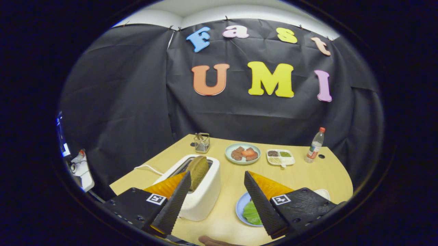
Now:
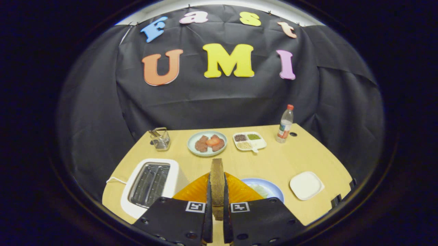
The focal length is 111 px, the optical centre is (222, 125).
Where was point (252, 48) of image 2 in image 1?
[292, 67]
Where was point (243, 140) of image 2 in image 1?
[275, 156]
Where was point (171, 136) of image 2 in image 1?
[211, 142]
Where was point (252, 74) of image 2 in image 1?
[291, 95]
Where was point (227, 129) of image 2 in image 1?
[262, 145]
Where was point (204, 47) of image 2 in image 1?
[248, 64]
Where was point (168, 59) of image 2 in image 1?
[216, 72]
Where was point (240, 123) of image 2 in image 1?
[276, 141]
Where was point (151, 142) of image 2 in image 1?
[191, 144]
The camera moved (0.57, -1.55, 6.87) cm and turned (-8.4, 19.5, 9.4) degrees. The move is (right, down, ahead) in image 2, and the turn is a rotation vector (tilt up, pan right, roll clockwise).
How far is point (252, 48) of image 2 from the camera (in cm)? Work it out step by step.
Match in image 1: (292, 67)
Lens distortion: too large to triangulate
Depth by eye ≈ 60.2 cm
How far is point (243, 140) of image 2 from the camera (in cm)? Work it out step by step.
Match in image 1: (275, 156)
Lens distortion: too large to triangulate
Depth by eye ≈ 57.2 cm
